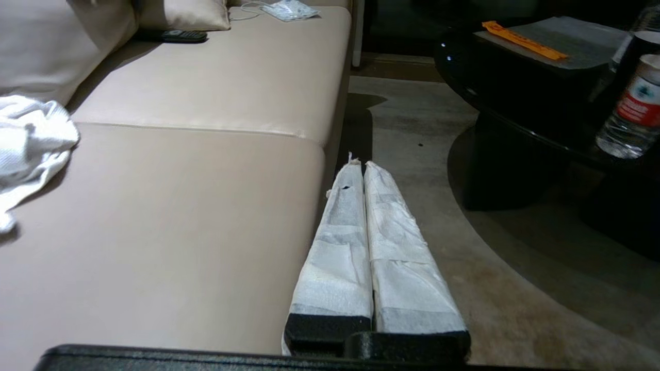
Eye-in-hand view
Could you check if the point at <317, 17> is closer to the camera than 440 mm? Write 1 for yes and 0 for no.

0

Measured from the camera, is the point at <409, 99> farther than the point at <498, 47>? Write 1 for yes and 0 for no.

1

Checking: how far is the point at <539, 32> from my camera right now? Measure in mm.

1021 mm.

How far away from the viewer does the point at <618, 257> sit? Measure in mm.

932 mm.

How far from the camera would you say the point at <218, 145> is? Measure in mm.

549 mm.

